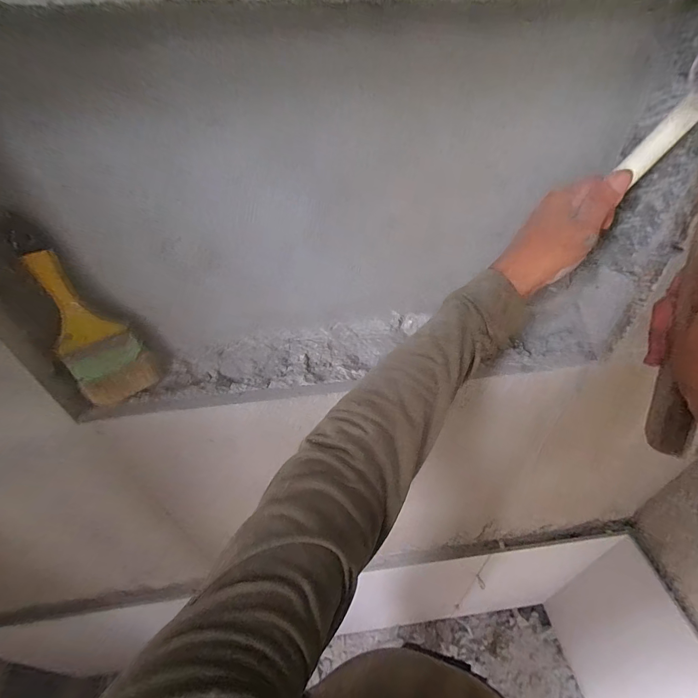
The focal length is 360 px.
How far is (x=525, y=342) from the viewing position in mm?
502

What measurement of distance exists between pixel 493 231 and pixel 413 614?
1265mm

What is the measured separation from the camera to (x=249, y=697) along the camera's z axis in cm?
17.3

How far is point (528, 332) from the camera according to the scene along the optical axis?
1.678ft

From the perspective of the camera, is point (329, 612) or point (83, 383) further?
point (83, 383)

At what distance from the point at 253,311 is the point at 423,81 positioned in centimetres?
29.7

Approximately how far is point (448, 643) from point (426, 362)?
1306 mm

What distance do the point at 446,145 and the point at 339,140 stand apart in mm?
104

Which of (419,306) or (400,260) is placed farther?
(419,306)

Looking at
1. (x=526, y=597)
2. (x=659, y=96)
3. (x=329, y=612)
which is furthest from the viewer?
(x=526, y=597)

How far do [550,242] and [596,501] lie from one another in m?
0.72

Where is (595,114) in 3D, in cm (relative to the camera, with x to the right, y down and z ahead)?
(23.7, -22.5, 34.8)

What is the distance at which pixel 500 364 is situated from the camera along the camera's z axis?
0.47 metres

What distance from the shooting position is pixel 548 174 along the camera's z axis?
0.38 meters

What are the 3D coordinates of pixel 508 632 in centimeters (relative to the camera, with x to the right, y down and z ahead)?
(52.8, 93.9, 120.0)

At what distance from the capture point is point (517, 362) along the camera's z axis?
469mm

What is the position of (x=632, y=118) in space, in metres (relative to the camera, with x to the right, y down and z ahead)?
(0.275, -0.224, 0.352)

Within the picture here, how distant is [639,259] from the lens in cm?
40.3

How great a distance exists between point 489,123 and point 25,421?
2.116 feet

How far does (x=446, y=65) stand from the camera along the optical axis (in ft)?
1.01

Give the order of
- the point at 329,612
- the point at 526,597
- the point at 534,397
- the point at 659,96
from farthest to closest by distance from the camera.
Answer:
the point at 526,597, the point at 534,397, the point at 659,96, the point at 329,612

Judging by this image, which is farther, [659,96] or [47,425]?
[47,425]

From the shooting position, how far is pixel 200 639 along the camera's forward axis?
0.19m
